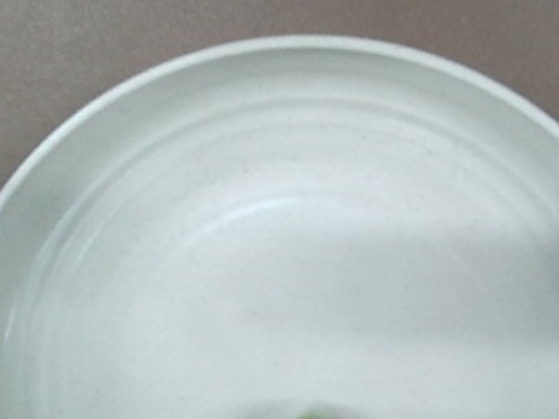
### How far into the scene is the point at column 295, row 217, counting from the camera, in inches? Round it. Leave out the unit.
8

### Give the depth of the point at column 39, row 183 relative to the camera. Give it in inches. Round it. Leave out the unit.
7

### From this vantage point, how far off is the point at column 341, row 17, in inches? Round it. Leave out the unit.
8

### Find the real distance, not the image one, between the point at column 212, row 155 and the point at column 341, row 17. Give it in inches. Round it. Leave out the unit.
2

### Please give distance of the point at column 213, row 206 from the point at column 343, row 77. Give it in inches. Round it. Leave out the unit.
2

### Looking at this photo, what's the depth of the point at column 212, row 155, in inches? Round it. Leave out the unit.
8

### Please tell me the depth of the point at column 248, row 290 as seen from the camera. Give it in inches. Round it. Leave out the unit.
8

### Range to the point at column 343, row 77, in inches? Round it. Leave out the unit.
7

